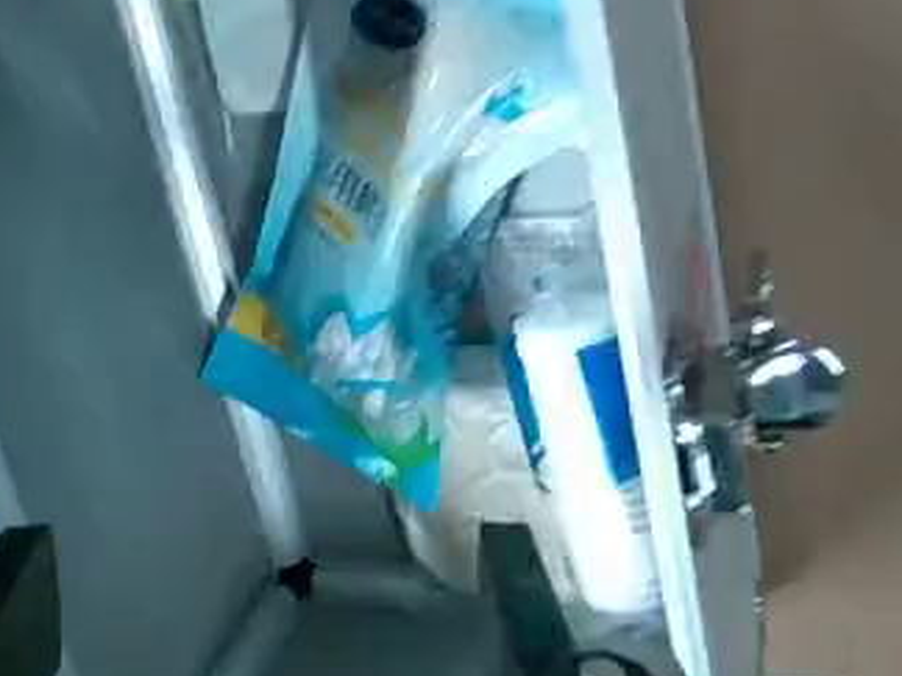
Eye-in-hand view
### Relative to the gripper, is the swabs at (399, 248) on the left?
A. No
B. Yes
A. No

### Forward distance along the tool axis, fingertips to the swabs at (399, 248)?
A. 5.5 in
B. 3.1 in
A. 5.5 in

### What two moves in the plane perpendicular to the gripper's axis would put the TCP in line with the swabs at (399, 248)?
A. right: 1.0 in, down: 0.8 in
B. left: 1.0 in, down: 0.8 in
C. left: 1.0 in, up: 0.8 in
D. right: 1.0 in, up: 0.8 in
D. right: 1.0 in, up: 0.8 in

